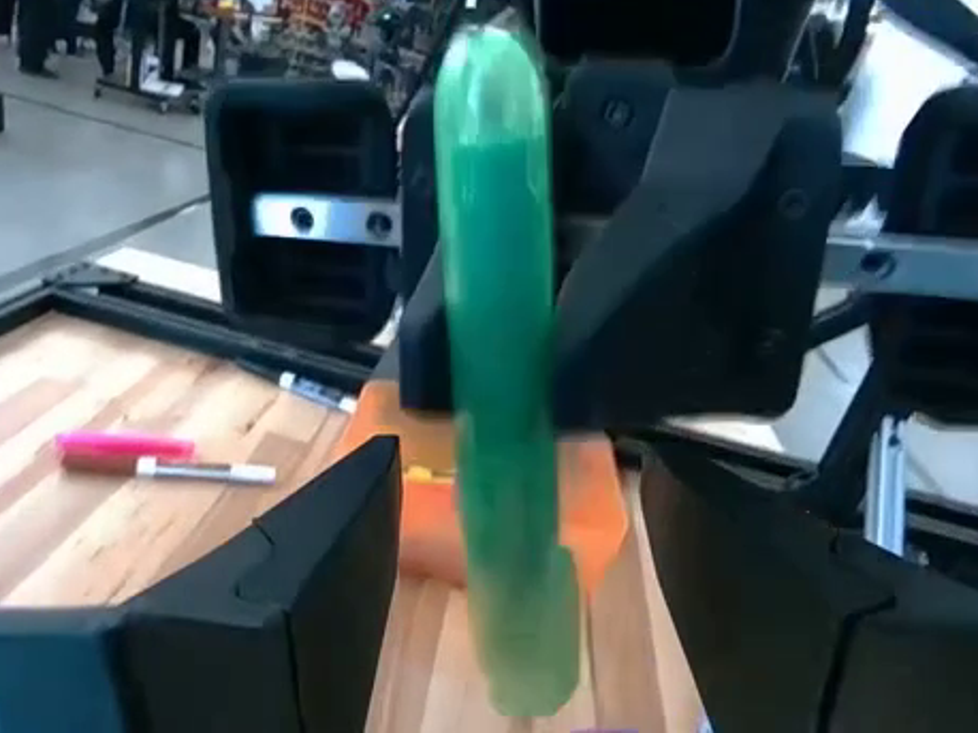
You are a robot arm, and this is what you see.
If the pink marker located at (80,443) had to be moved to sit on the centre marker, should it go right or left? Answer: right
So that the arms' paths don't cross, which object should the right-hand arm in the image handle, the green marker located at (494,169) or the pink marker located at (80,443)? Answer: the green marker
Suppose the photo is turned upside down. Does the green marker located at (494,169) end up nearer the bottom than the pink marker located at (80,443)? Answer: yes
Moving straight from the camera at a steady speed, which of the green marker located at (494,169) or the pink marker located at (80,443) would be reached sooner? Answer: the green marker
